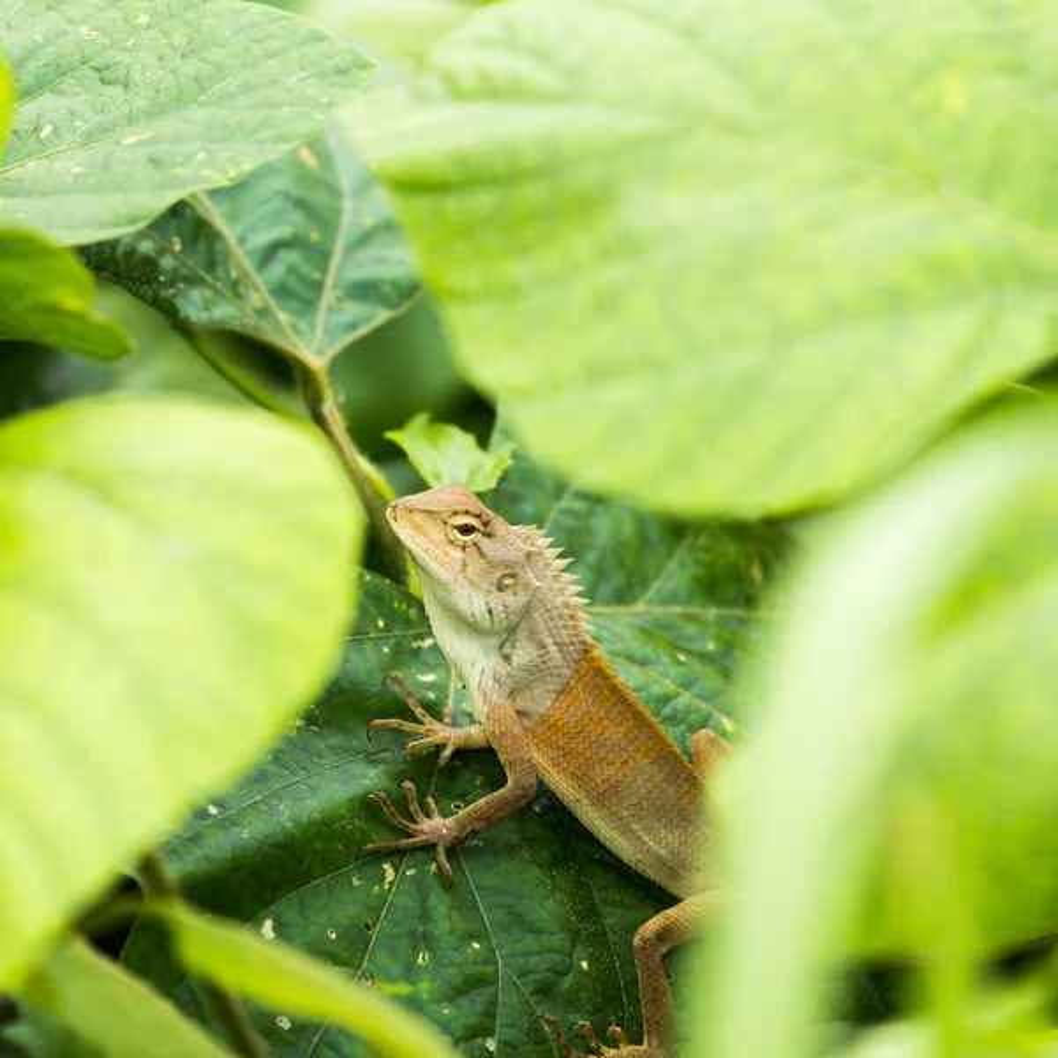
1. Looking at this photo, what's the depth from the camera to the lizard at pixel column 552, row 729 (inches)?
11.7 inches.
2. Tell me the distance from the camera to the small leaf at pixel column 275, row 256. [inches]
11.4 inches.
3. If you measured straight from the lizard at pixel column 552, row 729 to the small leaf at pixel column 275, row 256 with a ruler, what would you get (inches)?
3.4 inches.
